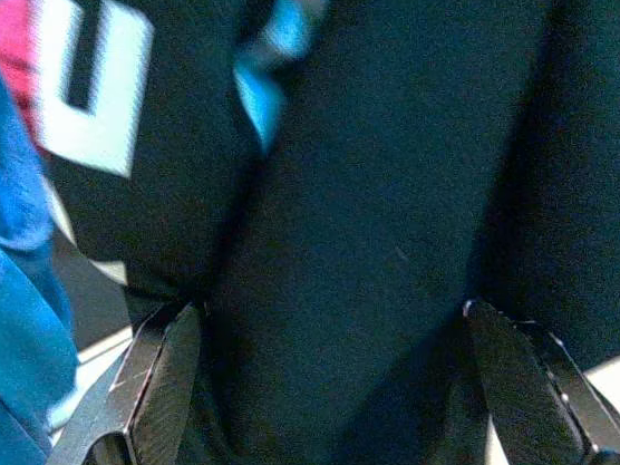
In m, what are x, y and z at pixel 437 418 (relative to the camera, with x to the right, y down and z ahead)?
(0.030, 0.044, 0.108)

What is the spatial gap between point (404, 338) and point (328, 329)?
19mm

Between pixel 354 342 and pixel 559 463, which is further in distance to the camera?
pixel 354 342

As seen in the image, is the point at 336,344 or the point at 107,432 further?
the point at 336,344

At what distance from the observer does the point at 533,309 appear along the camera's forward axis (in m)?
0.10

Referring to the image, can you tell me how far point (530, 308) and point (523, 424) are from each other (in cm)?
2.8

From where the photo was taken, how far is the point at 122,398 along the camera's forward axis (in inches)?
2.81

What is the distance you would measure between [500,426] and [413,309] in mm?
28

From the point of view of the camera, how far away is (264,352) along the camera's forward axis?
0.310 feet

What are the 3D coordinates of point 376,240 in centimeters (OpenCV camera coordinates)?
(1.3, 0.2, 9.1)

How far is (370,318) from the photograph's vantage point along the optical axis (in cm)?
9.8

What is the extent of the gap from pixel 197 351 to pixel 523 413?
6.4 centimetres

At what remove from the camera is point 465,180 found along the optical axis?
88 millimetres

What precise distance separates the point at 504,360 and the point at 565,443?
0.078 ft

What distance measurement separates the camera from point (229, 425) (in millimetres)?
105

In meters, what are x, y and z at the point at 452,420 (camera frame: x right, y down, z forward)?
(0.032, 0.043, 0.104)

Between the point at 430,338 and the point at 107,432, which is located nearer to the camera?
the point at 107,432

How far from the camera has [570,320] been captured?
9.8 cm

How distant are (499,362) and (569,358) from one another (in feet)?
0.06

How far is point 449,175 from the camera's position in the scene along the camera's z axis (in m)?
0.09

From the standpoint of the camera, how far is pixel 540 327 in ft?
0.28
